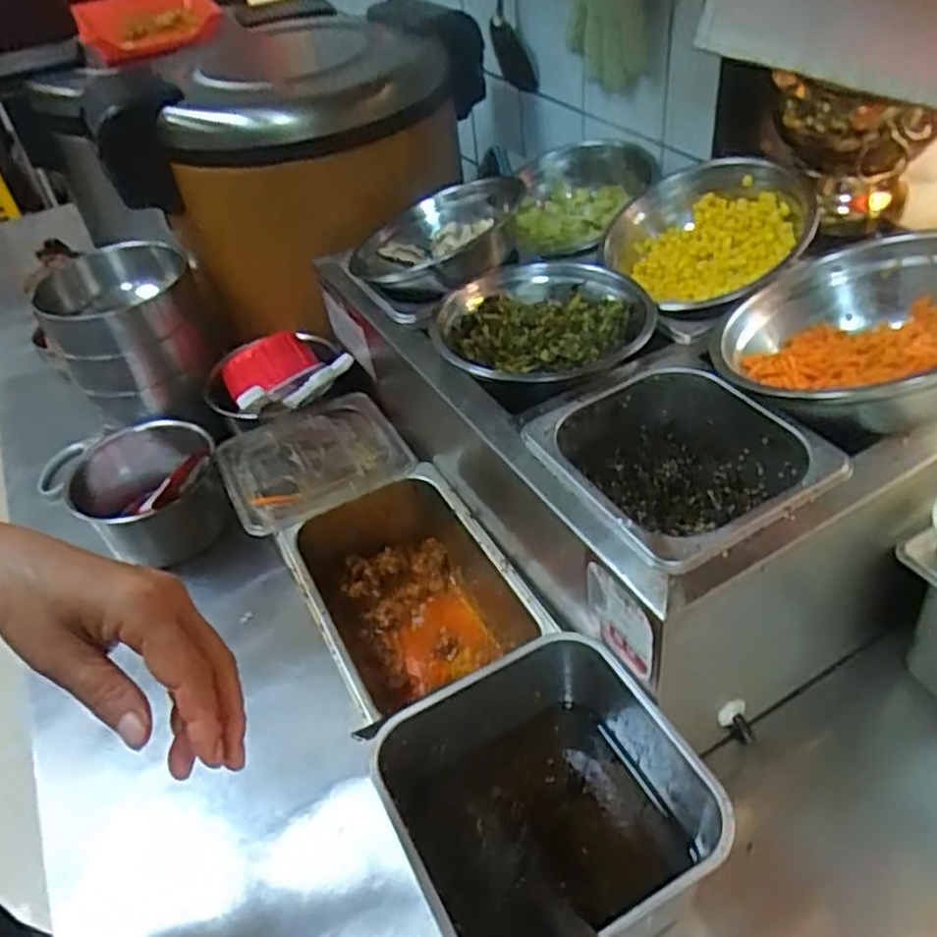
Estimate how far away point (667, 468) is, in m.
0.517
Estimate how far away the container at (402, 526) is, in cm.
67.6
